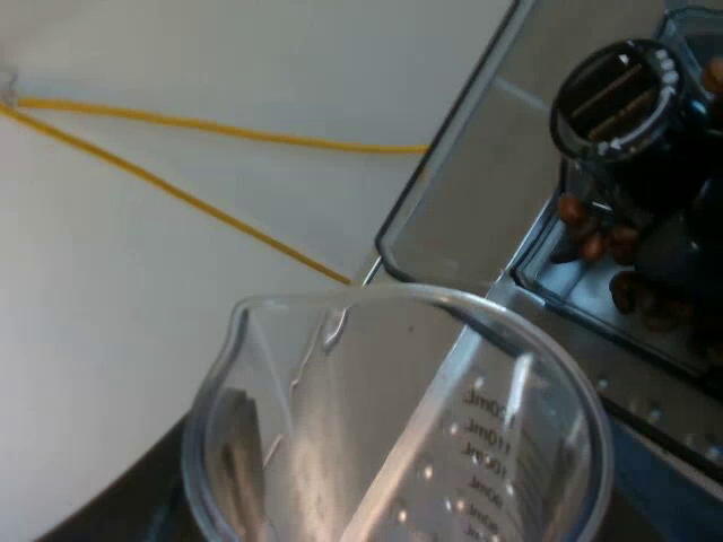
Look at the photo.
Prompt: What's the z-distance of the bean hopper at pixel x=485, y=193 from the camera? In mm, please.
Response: Approximately 204 mm.

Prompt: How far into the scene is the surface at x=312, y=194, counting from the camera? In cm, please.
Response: Approximately 96.4 cm.

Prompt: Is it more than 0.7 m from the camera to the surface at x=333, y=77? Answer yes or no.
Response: Yes.

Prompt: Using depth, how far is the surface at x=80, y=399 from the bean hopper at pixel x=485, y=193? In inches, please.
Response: Approximately 32.3 in.

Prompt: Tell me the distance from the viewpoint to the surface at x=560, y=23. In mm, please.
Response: Approximately 209 mm.

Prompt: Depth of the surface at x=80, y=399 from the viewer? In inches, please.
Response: Approximately 35.2 in.

